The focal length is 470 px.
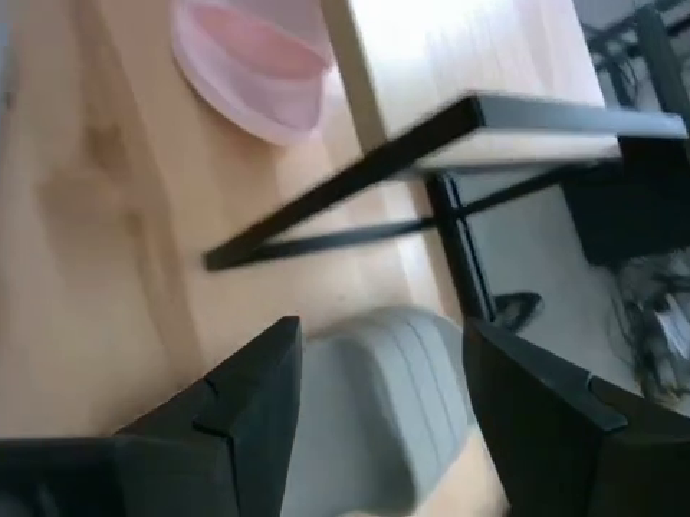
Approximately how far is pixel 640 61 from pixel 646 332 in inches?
59.20

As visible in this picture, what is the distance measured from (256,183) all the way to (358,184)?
0.434 feet

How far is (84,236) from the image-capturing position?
21.8 centimetres

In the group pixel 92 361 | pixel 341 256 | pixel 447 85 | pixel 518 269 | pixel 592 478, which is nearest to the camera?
pixel 592 478

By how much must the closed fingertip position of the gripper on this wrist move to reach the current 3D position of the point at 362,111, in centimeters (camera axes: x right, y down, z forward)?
(-0.6, -6.5, 4.1)

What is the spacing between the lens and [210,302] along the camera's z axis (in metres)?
0.249

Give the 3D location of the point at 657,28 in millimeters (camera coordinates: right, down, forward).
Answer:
(1575, -1164, 2319)

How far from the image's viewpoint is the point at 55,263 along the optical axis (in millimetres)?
208

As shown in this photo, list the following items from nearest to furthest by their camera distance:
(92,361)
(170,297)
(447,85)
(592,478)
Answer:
(592,478) → (447,85) → (92,361) → (170,297)

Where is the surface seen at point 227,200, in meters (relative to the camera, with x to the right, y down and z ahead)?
(-0.067, -0.033, 0.269)

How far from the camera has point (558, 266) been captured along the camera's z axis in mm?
2230

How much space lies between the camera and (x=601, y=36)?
8.403 feet

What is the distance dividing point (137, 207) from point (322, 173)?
125 millimetres

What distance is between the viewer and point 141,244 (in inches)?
9.20

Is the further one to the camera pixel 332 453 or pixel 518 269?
pixel 518 269

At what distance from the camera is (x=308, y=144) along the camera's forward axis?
1.033 feet

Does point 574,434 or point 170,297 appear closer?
point 574,434

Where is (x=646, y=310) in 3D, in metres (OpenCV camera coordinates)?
(1.624, 0.282, 2.503)

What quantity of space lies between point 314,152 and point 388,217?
0.243ft

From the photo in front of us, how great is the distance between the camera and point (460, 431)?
10.95 inches

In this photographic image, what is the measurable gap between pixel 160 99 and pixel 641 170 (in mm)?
2387

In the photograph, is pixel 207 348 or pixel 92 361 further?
pixel 207 348

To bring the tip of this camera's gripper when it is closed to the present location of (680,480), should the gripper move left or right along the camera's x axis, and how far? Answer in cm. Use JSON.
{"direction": "right", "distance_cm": 2.4}

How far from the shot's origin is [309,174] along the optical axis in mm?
311

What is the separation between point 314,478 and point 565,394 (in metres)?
0.222

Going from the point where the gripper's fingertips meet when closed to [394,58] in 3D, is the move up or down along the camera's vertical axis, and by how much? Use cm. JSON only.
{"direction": "up", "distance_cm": 8.4}

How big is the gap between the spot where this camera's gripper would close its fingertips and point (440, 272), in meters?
0.268
